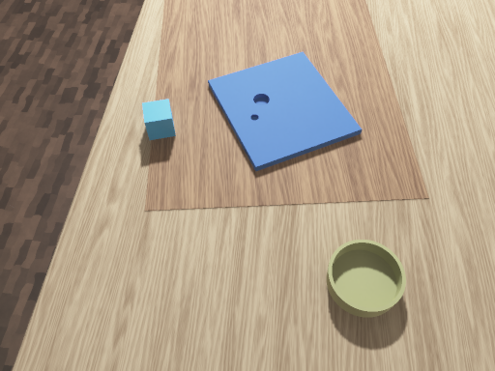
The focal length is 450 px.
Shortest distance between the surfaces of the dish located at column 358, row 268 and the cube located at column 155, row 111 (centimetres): 23.7
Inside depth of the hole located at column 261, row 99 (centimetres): 0.7
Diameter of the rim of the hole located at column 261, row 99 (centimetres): 2.0
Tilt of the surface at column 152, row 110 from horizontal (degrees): 0
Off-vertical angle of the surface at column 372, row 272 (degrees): 90
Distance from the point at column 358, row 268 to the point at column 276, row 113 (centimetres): 21.6
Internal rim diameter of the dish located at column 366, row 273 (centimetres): 6.6
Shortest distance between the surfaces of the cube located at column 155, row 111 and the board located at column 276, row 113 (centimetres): 6.1
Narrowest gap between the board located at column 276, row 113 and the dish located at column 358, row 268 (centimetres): 12.7
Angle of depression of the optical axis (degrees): 56
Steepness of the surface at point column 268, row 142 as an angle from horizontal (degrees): 0
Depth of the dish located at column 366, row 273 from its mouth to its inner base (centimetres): 1.5
